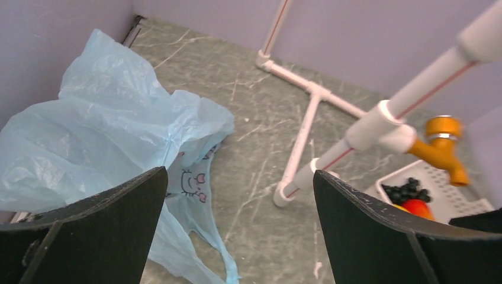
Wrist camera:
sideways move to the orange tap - Right by 0.25 m
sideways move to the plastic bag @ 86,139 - Left by 0.21 m
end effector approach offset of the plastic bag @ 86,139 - 0.13 m
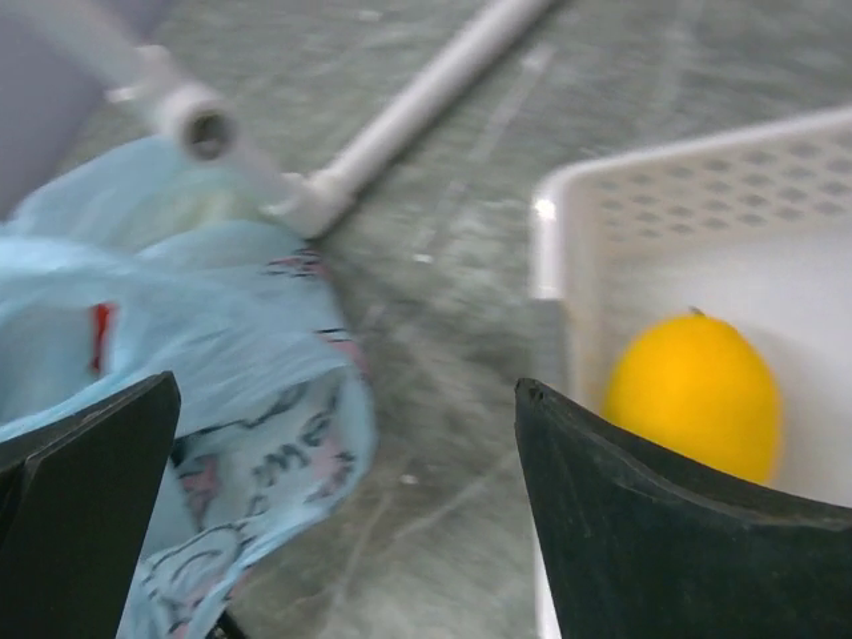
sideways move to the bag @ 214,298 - Left by 0.05 m
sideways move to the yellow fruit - Right by 0.13 m
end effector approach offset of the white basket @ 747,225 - 0.13 m
